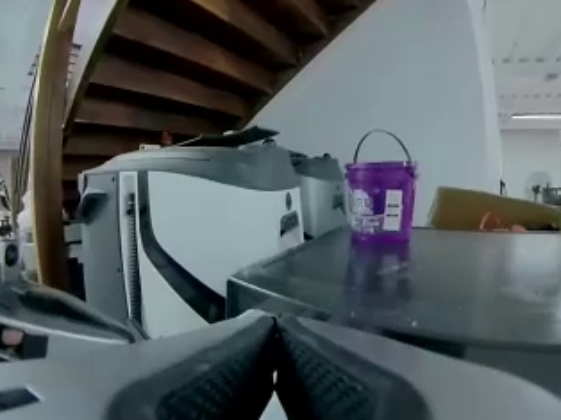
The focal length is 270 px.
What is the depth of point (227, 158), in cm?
64.9
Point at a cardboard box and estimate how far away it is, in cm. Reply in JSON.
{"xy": [458, 210], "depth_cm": 99.3}
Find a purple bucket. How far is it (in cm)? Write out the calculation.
Position in the image: (383, 188)
Endpoints: (349, 186), (415, 186)
Size in pixels = 415 - 349 = 66 px
Physical size ≈ 14.0 cm
Distance from the camera = focal length × physical size / size in pixels = 270 × 14.0 / 66 = 57.3 cm
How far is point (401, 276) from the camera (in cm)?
35.4
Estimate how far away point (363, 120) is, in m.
1.661
